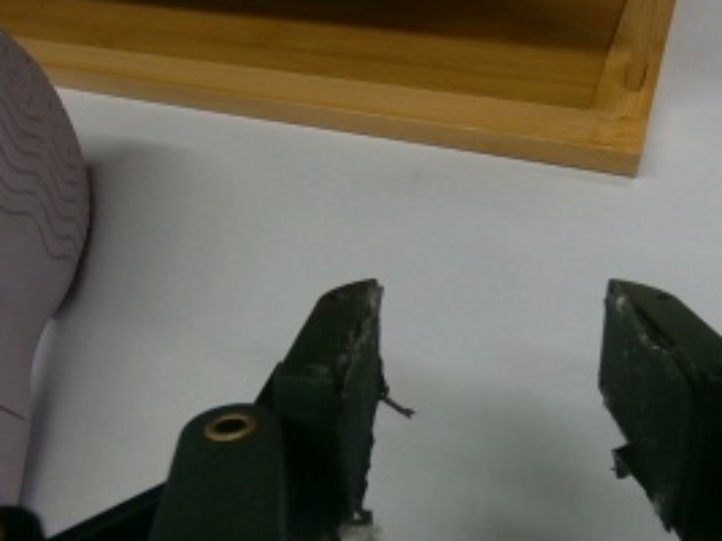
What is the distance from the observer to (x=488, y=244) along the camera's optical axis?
17.8cm

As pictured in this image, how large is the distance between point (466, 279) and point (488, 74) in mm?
99

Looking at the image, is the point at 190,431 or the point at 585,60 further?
the point at 585,60

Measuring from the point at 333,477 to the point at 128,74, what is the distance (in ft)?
0.777

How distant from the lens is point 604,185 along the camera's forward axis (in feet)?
0.606

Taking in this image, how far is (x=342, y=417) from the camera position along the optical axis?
7.6 cm

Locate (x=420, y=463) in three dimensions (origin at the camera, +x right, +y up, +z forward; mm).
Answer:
(14, -46, 139)

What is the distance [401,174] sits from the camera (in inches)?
8.12

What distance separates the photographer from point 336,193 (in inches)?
8.11

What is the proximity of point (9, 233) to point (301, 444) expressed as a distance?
0.127 meters

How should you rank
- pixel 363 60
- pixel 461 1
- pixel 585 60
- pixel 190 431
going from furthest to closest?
pixel 461 1 → pixel 363 60 → pixel 585 60 → pixel 190 431

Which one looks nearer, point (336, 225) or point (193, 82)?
point (336, 225)

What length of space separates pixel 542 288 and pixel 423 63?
0.393ft

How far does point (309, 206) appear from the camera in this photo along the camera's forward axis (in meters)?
0.204

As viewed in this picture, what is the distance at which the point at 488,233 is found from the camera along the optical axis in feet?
0.593

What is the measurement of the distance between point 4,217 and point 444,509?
0.440ft

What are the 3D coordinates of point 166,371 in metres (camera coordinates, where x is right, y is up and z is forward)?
(-0.053, -0.028, 0.171)

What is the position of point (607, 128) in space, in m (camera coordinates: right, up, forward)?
(0.082, 0.047, 0.188)

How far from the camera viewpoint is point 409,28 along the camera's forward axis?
25.9cm

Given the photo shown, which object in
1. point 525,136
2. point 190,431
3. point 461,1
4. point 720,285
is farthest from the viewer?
point 461,1

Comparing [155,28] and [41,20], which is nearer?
[155,28]

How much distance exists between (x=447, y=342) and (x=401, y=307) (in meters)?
0.018

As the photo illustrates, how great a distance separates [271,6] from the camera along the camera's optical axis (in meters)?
0.294
